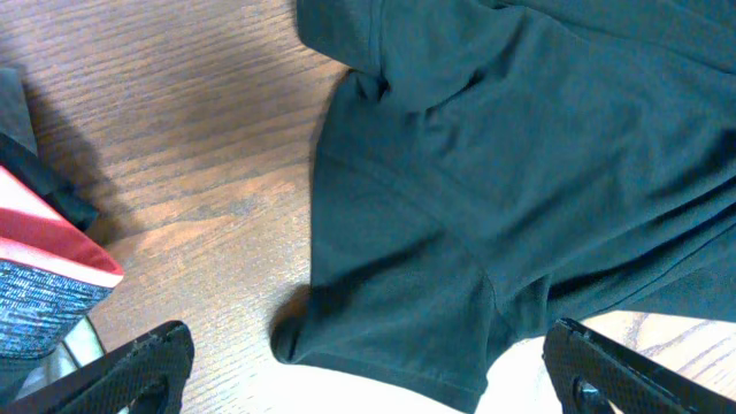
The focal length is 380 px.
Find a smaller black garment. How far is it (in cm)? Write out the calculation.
Pixel: (37, 176)
Edge pixels: (34, 191), (52, 170)
Apparent span = √((52 - 34)² + (191 - 170)²) = 28 px
True span ≈ 1.4 cm
Distance = focal length · true span / apparent span = 380 · 1.4 / 28 = 19.0 cm
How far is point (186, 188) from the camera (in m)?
0.25
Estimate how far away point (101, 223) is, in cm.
23.5
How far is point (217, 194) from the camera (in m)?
0.25
